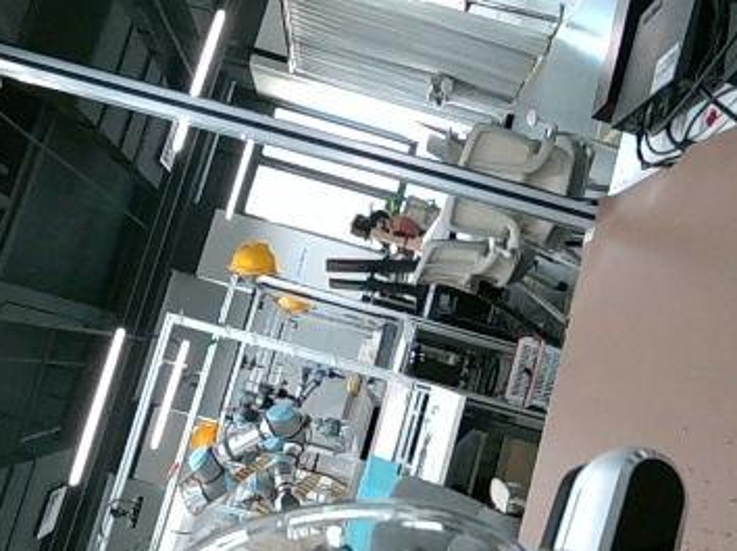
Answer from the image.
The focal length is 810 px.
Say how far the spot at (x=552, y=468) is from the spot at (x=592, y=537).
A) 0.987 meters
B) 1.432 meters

A) 0.987 meters

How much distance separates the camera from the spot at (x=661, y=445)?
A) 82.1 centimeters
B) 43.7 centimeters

A) 82.1 centimeters

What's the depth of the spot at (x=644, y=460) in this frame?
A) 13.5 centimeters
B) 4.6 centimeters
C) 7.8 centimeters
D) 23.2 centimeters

D) 23.2 centimeters

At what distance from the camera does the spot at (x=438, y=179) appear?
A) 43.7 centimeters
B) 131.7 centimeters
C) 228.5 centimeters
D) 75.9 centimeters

B) 131.7 centimeters

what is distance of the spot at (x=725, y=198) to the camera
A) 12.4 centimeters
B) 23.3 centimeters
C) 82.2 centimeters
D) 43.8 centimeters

C) 82.2 centimeters

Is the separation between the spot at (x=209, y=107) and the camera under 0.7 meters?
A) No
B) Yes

A) No

